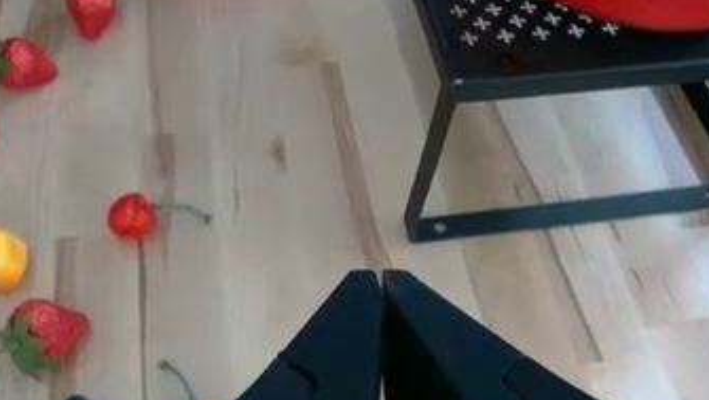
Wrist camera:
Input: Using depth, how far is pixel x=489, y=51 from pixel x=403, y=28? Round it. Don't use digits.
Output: eight inches
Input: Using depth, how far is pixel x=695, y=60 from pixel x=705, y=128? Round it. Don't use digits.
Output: seven inches
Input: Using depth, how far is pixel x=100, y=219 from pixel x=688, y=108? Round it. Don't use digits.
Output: fifteen inches
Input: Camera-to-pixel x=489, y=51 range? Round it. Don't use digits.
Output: eleven inches
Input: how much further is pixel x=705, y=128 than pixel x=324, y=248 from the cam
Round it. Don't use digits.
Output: three inches
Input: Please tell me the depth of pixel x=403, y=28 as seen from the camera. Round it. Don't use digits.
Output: nineteen inches
